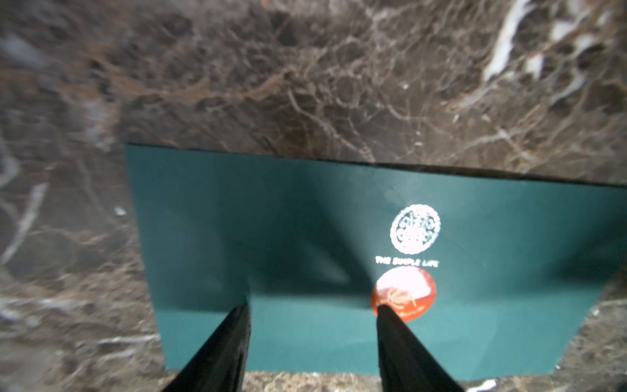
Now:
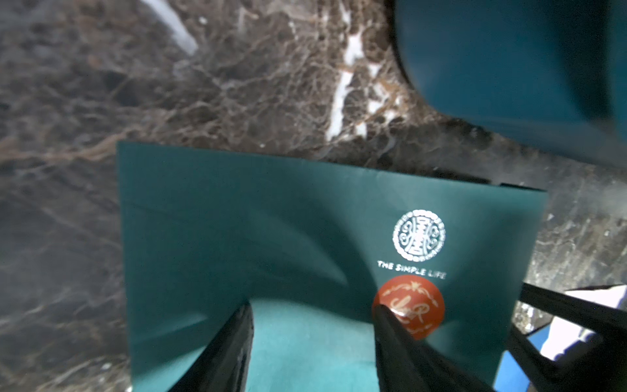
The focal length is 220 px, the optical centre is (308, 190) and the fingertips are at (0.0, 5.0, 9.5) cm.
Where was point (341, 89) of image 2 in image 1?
[517, 8]
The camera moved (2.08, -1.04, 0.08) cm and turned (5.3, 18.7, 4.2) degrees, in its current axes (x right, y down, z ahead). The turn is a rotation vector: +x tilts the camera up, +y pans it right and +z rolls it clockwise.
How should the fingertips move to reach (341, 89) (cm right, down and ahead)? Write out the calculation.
Same point in image 1: (517, 8)
Lens distortion: small
Without the rotation = (517, 8) rotated by (-5.3, -18.7, -4.2) degrees = (393, 61)
Disparity in x = 393 - 341 = 52 px
Pixels from centre = 393 - 308 = 85 px
Depth = (focal length · move right - pixels from centre · move ahead) / disparity = (220 · 2.08 - 85 · 0.08) / 52 = (457.6 - 6.8) / 52 = 450.8 / 52 = 8.7 cm
Right of the camera ≈ 1.3 cm
Down from the camera ≈ -3.7 cm
Offset = (right, down, depth) - fingertips = (1.3, -3.7, 8.7) - (0.0, 5.0, 9.5) = (1.3, -8.7, -0.8) cm
Between the fingers? no
